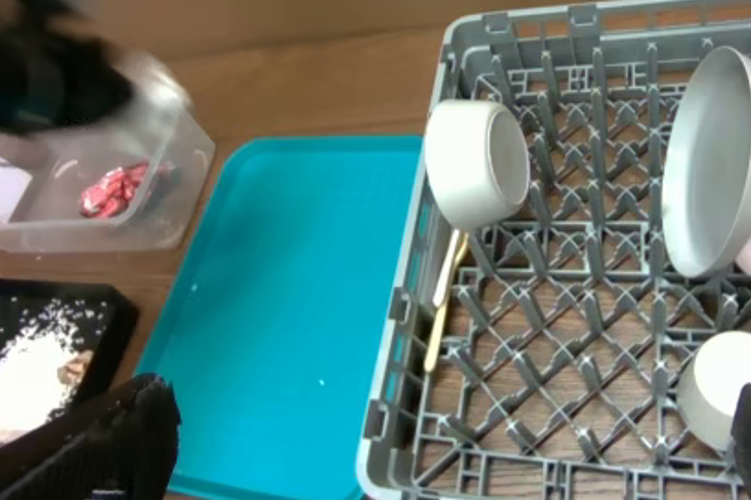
For alignment with the small white cup at x=473, y=138, the direction of travel is right.
The forward distance from the fingertips along the tool axis to the small white cup at x=473, y=138 is 38 cm.
